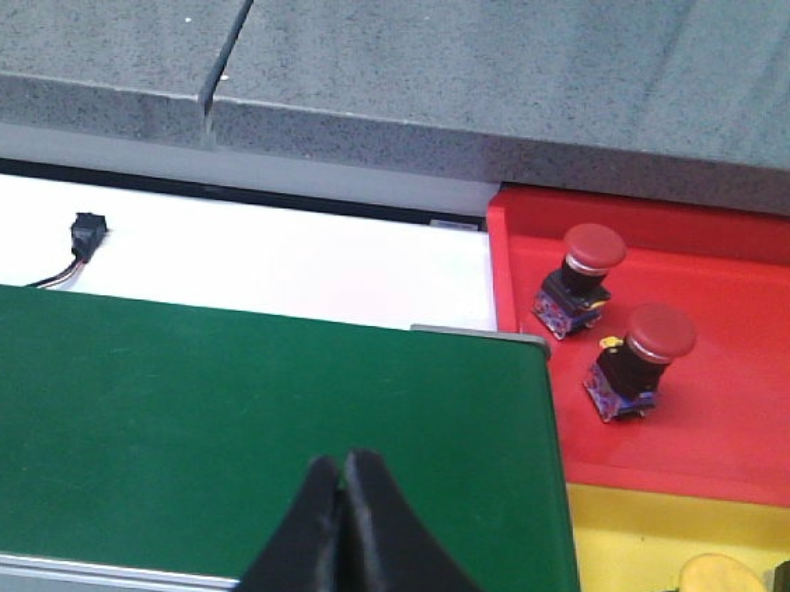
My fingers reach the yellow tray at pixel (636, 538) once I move 16 centimeters to the right, 18 centimeters down and 22 centimeters forward.
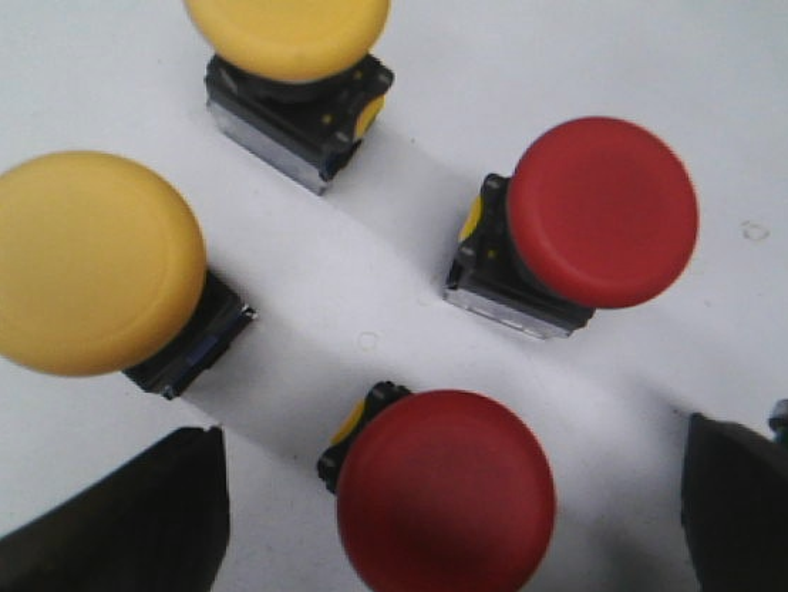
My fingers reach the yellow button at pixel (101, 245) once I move 6 centimeters to the left, 4 centimeters up and 2 centimeters forward.
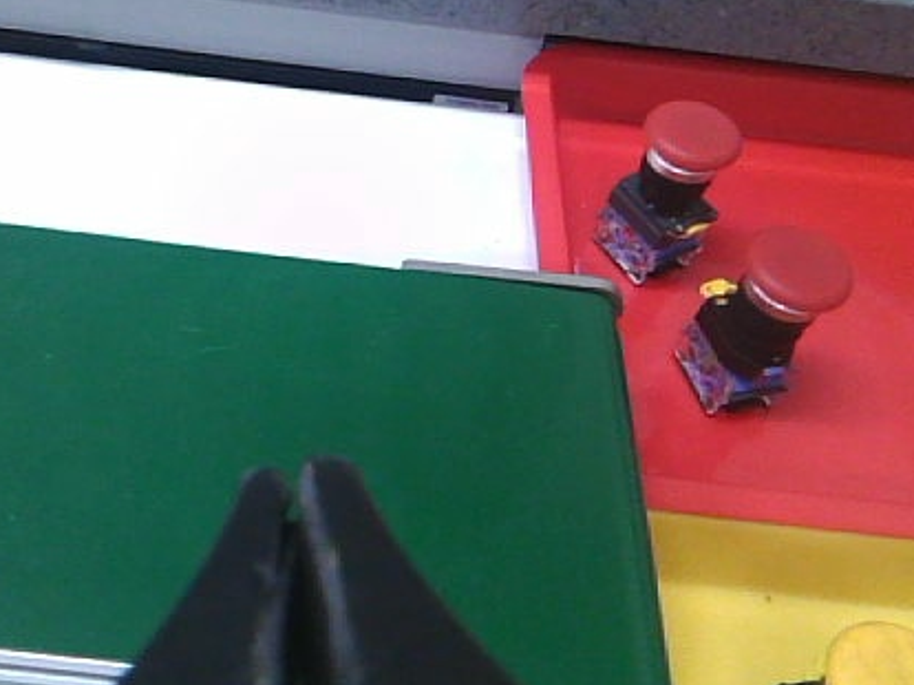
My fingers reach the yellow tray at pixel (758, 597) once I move 16 centimeters to the right, 18 centimeters down and 22 centimeters forward.
